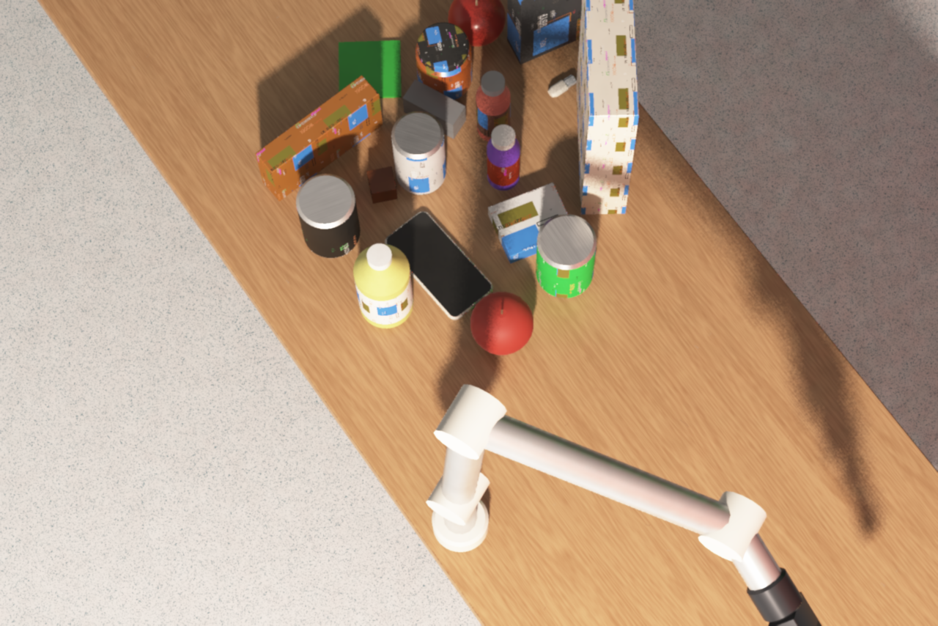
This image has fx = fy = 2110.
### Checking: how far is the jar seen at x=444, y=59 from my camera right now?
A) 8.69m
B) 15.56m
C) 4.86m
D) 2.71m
D

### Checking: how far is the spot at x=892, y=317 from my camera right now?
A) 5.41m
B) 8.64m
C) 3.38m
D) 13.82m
C

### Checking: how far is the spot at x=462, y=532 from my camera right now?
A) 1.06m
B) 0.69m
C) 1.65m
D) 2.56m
D

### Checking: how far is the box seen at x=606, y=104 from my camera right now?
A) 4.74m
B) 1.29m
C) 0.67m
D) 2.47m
D

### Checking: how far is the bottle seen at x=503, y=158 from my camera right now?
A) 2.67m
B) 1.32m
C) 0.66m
A

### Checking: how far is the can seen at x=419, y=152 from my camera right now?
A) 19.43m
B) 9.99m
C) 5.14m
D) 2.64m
D

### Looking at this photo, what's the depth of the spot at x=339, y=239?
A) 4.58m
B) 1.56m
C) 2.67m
C

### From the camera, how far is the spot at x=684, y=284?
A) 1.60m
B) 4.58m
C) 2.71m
C

